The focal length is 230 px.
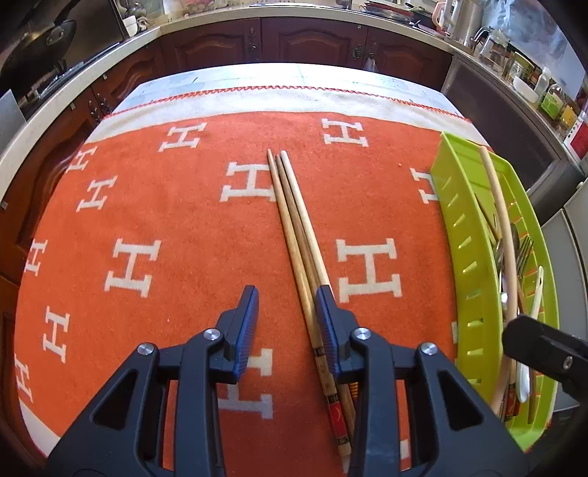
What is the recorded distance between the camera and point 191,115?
236mm

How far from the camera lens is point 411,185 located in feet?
0.602

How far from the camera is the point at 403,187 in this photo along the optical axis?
182 mm

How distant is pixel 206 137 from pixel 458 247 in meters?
0.254

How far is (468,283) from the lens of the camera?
12.0 cm

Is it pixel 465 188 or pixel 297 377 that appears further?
pixel 465 188

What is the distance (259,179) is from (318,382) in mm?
153

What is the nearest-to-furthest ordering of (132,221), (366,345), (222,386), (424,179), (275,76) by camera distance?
1. (366,345)
2. (222,386)
3. (132,221)
4. (424,179)
5. (275,76)

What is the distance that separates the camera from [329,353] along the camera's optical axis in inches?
3.07

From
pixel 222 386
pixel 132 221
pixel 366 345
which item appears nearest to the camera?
pixel 366 345

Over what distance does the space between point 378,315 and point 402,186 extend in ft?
0.387

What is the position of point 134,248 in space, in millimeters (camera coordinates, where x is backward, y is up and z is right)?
(-146, -14, -119)

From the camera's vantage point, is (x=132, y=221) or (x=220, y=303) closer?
(x=220, y=303)

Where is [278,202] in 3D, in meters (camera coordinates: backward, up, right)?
(-0.167, 0.021, -0.006)

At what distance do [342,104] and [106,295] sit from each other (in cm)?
32.2

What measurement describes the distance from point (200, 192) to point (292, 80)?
0.803 feet

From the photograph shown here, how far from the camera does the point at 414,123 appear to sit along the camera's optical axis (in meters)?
0.243

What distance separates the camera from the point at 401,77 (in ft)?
2.181

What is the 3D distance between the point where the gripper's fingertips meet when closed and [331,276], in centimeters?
3.1

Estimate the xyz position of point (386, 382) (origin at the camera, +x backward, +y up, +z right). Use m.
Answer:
(-0.052, -0.047, 0.030)

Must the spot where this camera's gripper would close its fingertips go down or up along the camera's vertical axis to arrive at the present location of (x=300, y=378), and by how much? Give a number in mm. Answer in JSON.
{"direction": "down", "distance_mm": 50}

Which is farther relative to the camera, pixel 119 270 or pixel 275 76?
pixel 275 76

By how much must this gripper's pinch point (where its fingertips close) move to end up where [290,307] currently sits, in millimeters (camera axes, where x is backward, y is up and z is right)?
(-1, -12, 2)

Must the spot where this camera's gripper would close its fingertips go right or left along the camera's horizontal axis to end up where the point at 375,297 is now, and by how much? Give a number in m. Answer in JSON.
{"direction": "right", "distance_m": 0.057}

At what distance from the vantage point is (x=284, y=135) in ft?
0.691

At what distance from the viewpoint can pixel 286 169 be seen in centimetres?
18.1
